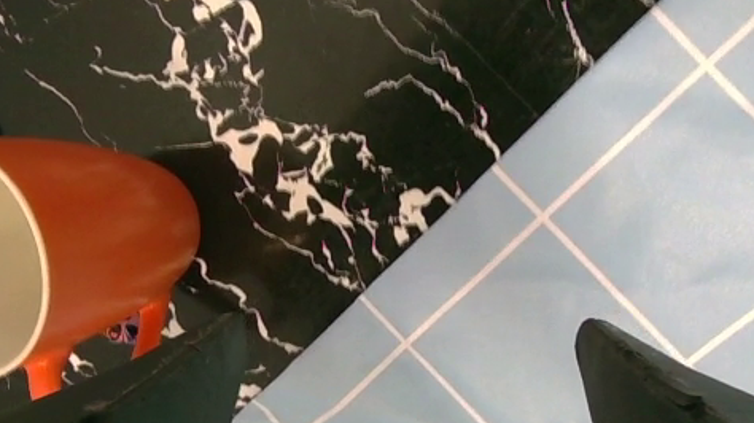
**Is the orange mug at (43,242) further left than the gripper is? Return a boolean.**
True

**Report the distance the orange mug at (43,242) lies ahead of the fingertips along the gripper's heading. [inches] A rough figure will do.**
2in

